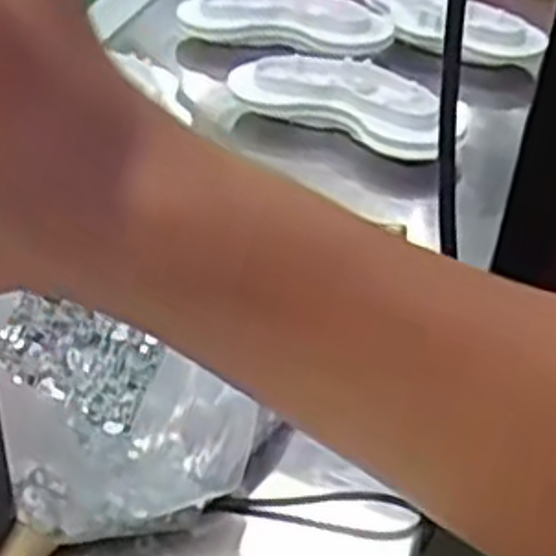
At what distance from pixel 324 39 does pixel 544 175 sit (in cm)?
73.6

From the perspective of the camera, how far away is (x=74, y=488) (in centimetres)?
35.6

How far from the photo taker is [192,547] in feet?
1.290

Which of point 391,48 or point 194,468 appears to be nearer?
point 194,468

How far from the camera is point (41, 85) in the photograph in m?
0.183

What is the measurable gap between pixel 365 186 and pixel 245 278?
42.0cm

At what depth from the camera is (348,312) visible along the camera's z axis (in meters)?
0.252

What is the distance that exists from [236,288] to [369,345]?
0.042 m

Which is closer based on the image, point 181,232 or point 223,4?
point 181,232

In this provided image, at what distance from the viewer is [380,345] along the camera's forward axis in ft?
0.856

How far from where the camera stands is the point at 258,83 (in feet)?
2.178

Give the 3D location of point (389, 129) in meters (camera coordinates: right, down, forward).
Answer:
(0.065, -0.086, 0.620)

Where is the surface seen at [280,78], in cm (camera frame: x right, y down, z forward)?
(0.2, -12.4, 66.5)

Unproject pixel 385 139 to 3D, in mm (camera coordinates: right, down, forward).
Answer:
(63, -81, 619)

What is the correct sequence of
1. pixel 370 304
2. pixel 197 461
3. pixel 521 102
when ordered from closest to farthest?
pixel 370 304 → pixel 197 461 → pixel 521 102

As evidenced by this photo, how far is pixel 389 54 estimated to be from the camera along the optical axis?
29.59 inches

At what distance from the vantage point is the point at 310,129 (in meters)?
0.657

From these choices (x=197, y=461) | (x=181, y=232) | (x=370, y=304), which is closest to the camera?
(x=181, y=232)

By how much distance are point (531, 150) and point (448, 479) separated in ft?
3.702

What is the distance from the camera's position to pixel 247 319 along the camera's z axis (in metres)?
0.246

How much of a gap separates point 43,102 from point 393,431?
140mm

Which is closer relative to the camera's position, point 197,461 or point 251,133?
point 197,461

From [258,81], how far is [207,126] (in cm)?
4.4
